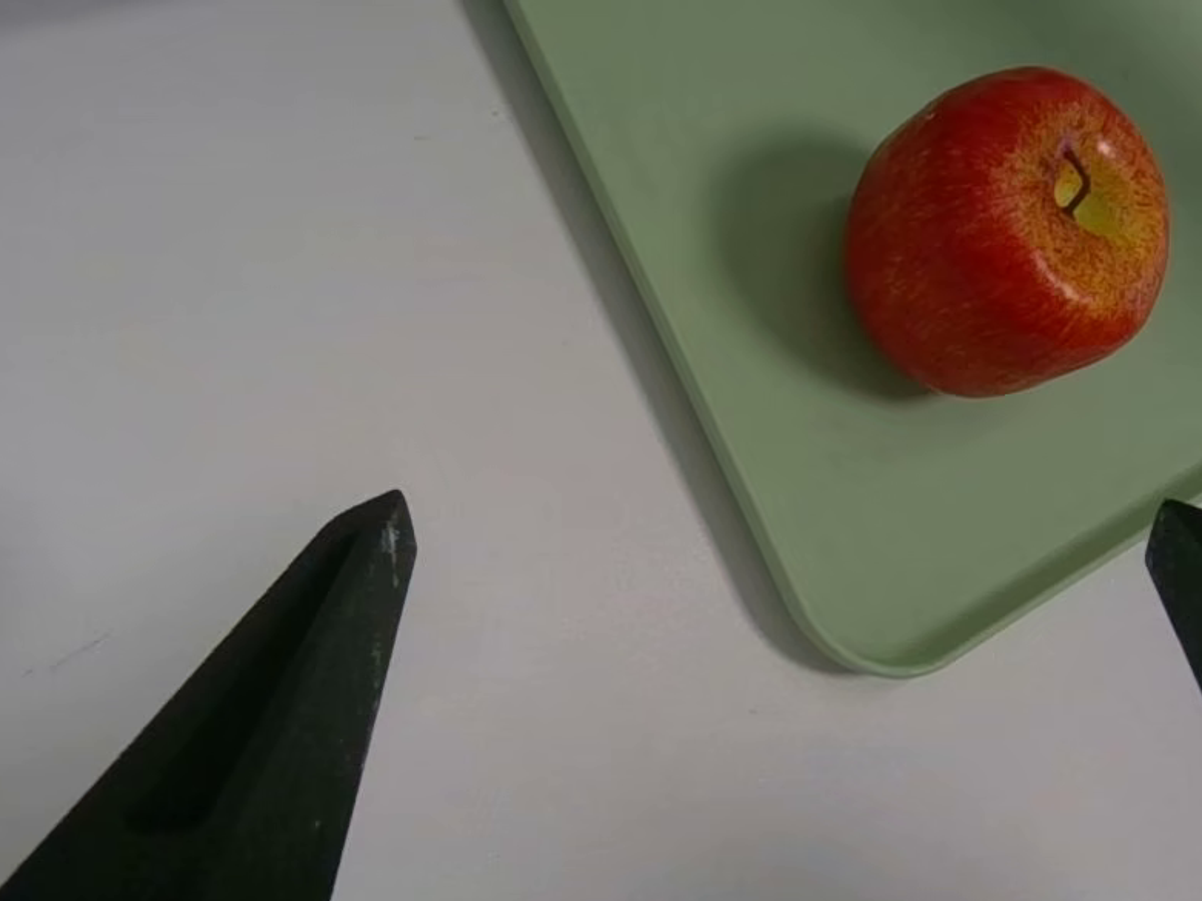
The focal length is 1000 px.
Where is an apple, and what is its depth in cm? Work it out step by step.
Location: (1007, 217)
Opposite edges: (850, 294), (1157, 171)
Apparent size = √((1157 − 850)² + (294 − 171)²) = 331 px
Actual size ≈ 8.0 cm
Depth = focal length × actual size / apparent size = 1000 × 8.0 / 331 = 24.2 cm
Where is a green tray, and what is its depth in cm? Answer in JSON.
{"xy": [938, 505], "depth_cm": 28.6}
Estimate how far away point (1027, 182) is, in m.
0.225
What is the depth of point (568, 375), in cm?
25.1
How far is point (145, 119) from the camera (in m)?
0.220
